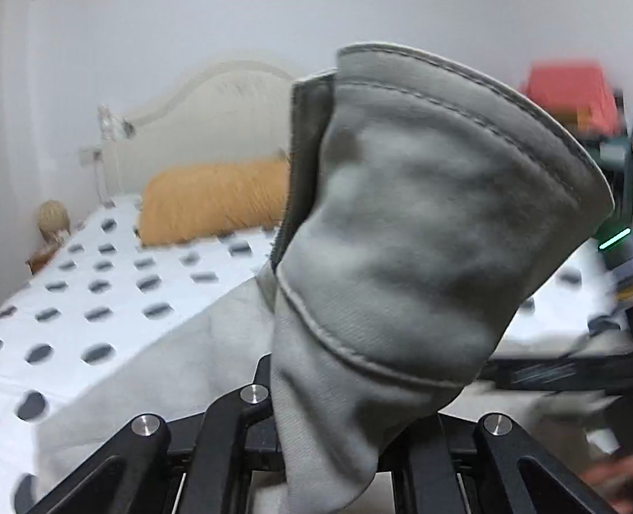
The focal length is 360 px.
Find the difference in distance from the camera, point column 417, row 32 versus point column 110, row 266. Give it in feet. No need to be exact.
3
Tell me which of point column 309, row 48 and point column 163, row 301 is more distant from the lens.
point column 309, row 48
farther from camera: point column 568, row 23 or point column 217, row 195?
point column 568, row 23
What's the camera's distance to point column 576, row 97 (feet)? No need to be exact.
4
